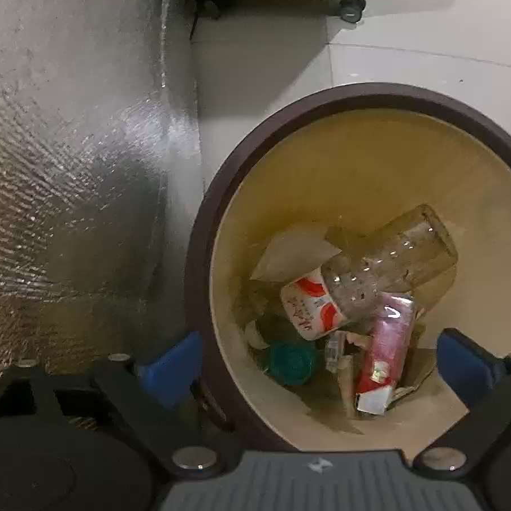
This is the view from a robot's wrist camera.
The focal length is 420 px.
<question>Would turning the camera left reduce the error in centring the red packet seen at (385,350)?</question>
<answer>no</answer>
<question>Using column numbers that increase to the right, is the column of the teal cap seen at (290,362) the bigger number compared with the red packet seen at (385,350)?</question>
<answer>no</answer>
